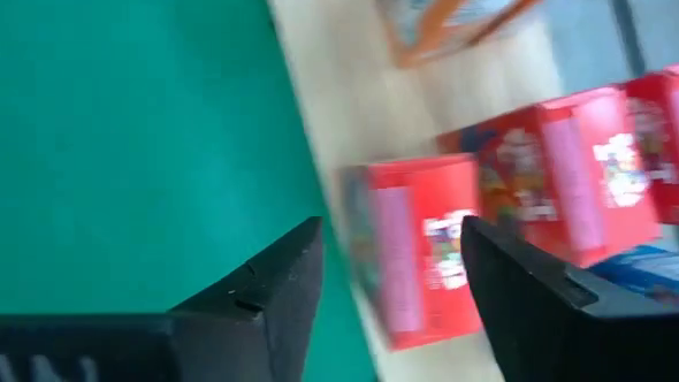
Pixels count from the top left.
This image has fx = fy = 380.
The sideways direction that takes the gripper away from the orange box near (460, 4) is left.
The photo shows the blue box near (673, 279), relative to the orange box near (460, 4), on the right.
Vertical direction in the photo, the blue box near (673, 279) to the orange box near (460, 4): up.
